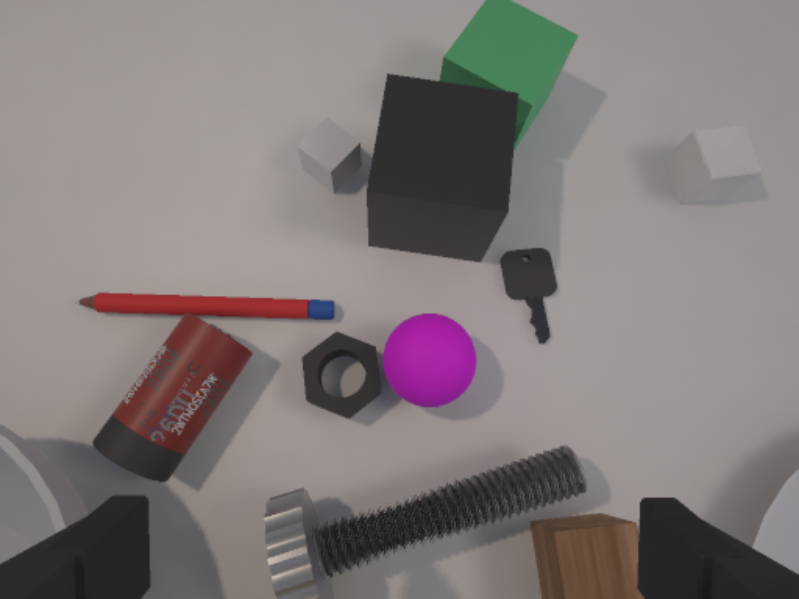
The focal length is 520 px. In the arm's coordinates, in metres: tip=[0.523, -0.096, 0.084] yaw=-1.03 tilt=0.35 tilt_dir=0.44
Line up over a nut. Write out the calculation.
Nut: pixel (334, 351)
Going straight down, the gripper lands at: (385, 495)
Offset right in the image: about -0.023 m
Offset up in the image: about 0.059 m
Image right, in the arm's axes = (cos(yaw), sin(yaw)) = (cos(-1.03), sin(-1.03)) = (0.515, -0.857)
Image up, in the arm's axes = (-sin(yaw), cos(yaw)) = (0.857, 0.515)
Move = offset right * image right + offset up * image up = -0.023 * (0.515, -0.857) + 0.059 * (0.857, 0.515) = (0.039, 0.050) m
Goal = tip + move = (0.523, -0.096) + (0.039, 0.050) = (0.562, -0.046) m
Length of the move = sqrt(0.039^2 + 0.050^2) = 0.063 m
Lined up to begin with (within 0.02 m)? 0.063 >= 0.02, so no
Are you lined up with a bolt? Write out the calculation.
Bolt: pixel (437, 512)
Going straight down, the gripper lands at: (385, 495)
Offset right in the image: about 0.019 m
Offset up in the image: about -0.003 m
Image right, in the arm's axes = (cos(yaw), sin(yaw)) = (cos(-1.03), sin(-1.03)) = (0.515, -0.857)
Image up, in the arm's axes = (-sin(yaw), cos(yaw)) = (0.857, 0.515)
Move = offset right * image right + offset up * image up = 0.019 * (0.515, -0.857) + (-0.003) * (0.857, 0.515) = (0.007, -0.018) m
Goal = tip + move = (0.523, -0.096) + (0.007, -0.018) = (0.530, -0.114) m
Length of the move = sqrt(0.007^2 + (-0.018)^2) = 0.019 m
Lined up (within 0.02 m)? 0.019 < 0.02, so yes
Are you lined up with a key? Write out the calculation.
Key: pixel (531, 284)
Going straight down, the gripper lands at: (385, 495)
Offset right in the image: about 0.069 m
Offset up in the image: about 0.096 m
Image right, in the arm's axes = (cos(yaw), sin(yaw)) = (cos(-1.03), sin(-1.03)) = (0.515, -0.857)
Image up, in the arm's axes = (-sin(yaw), cos(yaw)) = (0.857, 0.515)
Move = offset right * image right + offset up * image up = 0.069 * (0.515, -0.857) + 0.096 * (0.857, 0.515) = (0.118, -0.010) m
Goal = tip + move = (0.523, -0.096) + (0.118, -0.010) = (0.641, -0.106) m
Length of the move = sqrt(0.118^2 + (-0.010)^2) = 0.118 m
Lined up (within 0.02 m)? 0.118 >= 0.02, so no
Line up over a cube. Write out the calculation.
Cube: pixel (587, 557)
Going straight down, the gripper lands at: (385, 495)
Offset right in the image: about 0.074 m
Offset up in the image: about -0.019 m
Image right, in the arm's axes = (cos(yaw), sin(yaw)) = (cos(-1.03), sin(-1.03)) = (0.515, -0.857)
Image up, in the arm's axes = (-sin(yaw), cos(yaw)) = (0.857, 0.515)
Move = offset right * image right + offset up * image up = 0.074 * (0.515, -0.857) + (-0.019) * (0.857, 0.515) = (0.022, -0.073) m
Goal = tip + move = (0.523, -0.096) + (0.022, -0.073) = (0.545, -0.169) m
Length of the move = sqrt(0.022^2 + (-0.073)^2) = 0.076 m
Lined up to begin with (within 0.02 m)? 0.076 >= 0.02, so no
